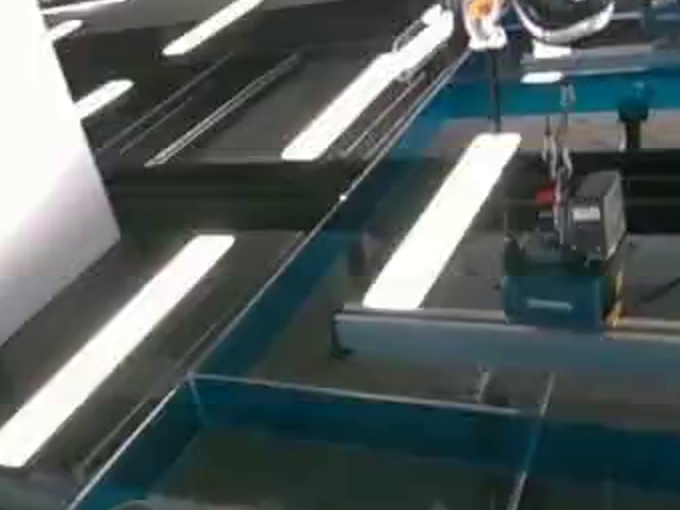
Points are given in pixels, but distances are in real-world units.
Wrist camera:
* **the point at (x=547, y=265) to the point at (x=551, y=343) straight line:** 0.3m.
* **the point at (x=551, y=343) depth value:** 2.5m.
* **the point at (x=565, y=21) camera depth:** 2.0m.
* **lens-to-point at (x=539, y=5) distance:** 2.1m.
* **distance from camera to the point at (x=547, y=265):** 2.3m.
